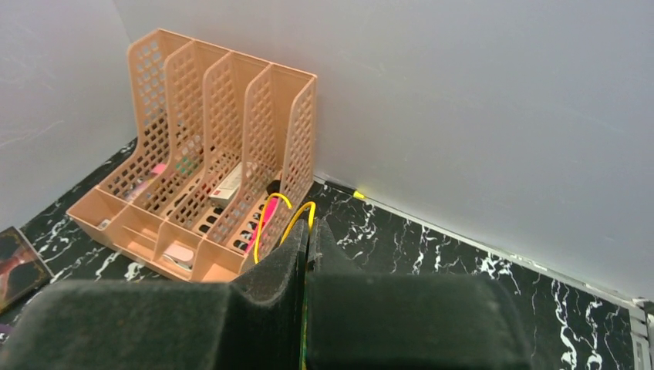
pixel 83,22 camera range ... 64.4 centimetres
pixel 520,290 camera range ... 61.9 centimetres
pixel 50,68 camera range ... 62.4 centimetres
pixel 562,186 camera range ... 53.2 centimetres
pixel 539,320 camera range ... 58.6 centimetres
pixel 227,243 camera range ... 64.1 centimetres
